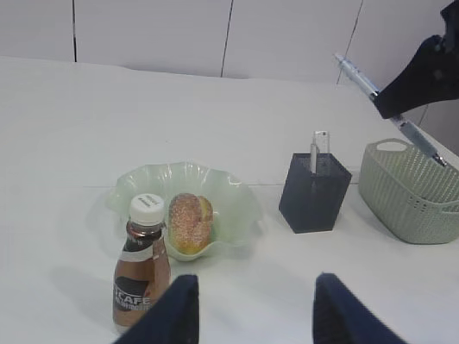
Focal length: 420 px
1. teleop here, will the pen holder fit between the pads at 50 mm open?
Nope
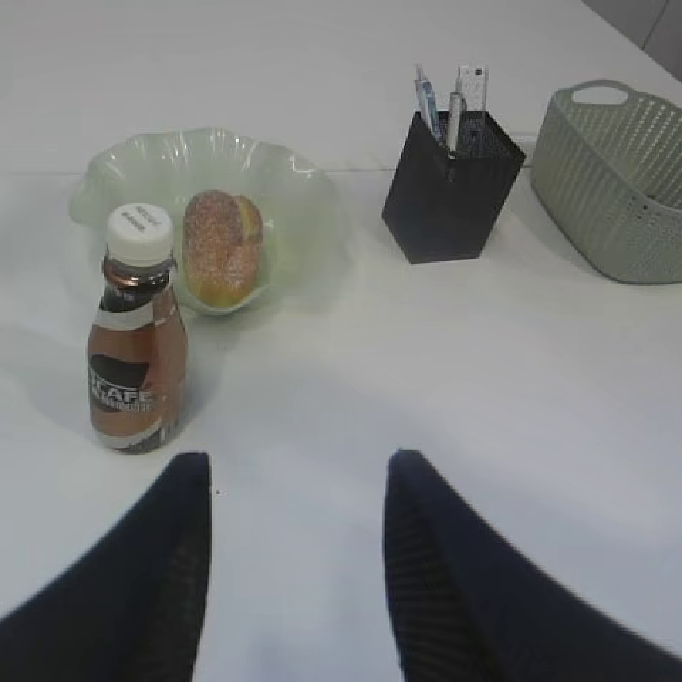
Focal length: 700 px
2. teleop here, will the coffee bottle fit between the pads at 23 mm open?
Nope
